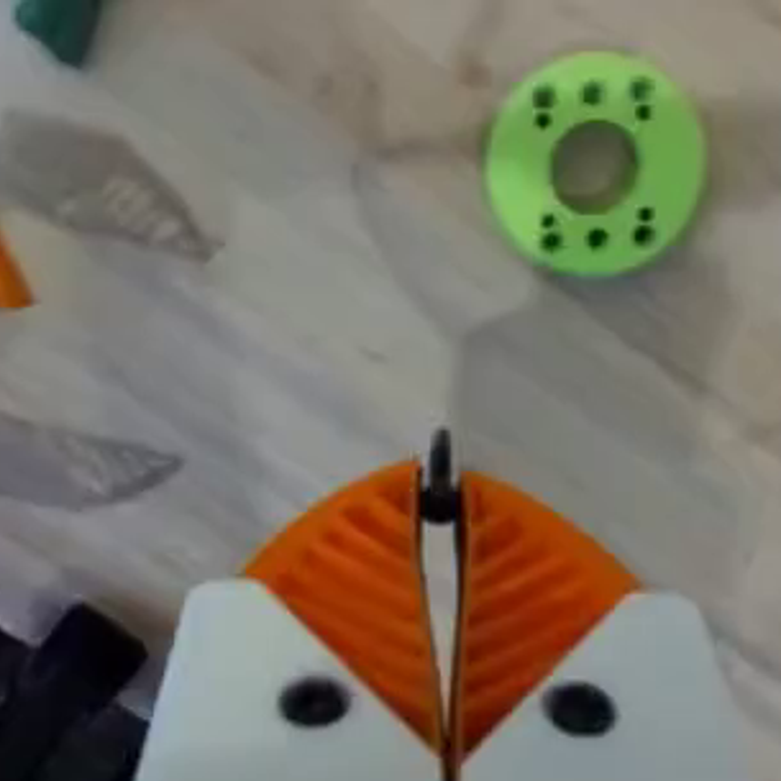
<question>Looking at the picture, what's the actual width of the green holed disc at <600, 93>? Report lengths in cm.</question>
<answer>9.0 centimeters</answer>
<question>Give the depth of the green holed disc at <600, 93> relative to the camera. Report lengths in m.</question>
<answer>0.383 meters</answer>
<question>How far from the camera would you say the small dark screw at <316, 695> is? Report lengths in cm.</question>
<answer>13.9 centimeters</answer>
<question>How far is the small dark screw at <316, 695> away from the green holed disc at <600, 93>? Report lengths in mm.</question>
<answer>317 millimeters</answer>
